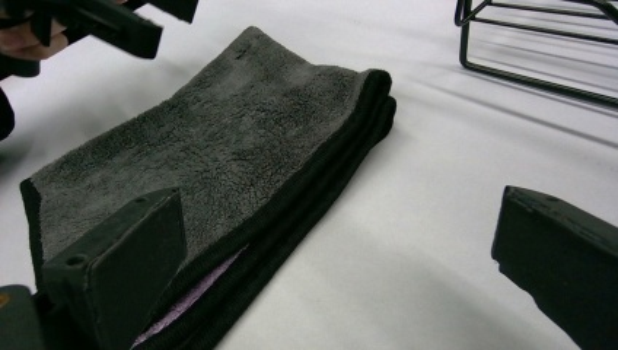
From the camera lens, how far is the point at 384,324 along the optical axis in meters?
0.124

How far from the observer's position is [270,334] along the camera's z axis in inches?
5.21

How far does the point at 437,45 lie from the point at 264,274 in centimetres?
19.9

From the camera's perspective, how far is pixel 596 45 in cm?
18.8

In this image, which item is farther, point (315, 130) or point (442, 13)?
point (442, 13)

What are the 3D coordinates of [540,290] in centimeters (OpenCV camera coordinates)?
(5.6, 2.8, 7.6)

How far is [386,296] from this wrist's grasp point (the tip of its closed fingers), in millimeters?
51

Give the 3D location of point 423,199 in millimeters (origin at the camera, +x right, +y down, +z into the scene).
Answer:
(56, 11, 154)

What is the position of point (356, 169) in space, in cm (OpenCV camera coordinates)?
(2.6, -0.3, 17.2)

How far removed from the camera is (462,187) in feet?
0.501

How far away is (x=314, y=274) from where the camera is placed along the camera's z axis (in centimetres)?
14.4

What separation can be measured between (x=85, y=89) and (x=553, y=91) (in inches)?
16.43

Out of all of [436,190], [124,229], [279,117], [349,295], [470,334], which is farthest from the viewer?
[279,117]

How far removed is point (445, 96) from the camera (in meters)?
0.194

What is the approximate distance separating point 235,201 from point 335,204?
5.1cm

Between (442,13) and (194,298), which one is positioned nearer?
(194,298)

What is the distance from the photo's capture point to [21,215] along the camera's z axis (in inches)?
9.05

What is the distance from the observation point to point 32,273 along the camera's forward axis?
189 millimetres

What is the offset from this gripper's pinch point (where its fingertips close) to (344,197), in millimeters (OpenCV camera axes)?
(10, 3, 54)

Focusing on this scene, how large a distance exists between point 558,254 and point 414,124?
0.415ft

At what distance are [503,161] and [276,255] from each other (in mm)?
121

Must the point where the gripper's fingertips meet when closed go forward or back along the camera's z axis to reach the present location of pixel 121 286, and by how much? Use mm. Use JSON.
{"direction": "back", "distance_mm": 49}

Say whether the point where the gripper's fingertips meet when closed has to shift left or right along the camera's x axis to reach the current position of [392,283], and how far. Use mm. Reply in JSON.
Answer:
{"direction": "right", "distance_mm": 27}

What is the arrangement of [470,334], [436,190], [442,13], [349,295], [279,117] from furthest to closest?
1. [442,13]
2. [279,117]
3. [436,190]
4. [349,295]
5. [470,334]

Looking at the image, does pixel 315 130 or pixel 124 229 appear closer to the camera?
pixel 124 229

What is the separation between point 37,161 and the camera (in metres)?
0.272

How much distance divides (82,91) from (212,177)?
0.895ft
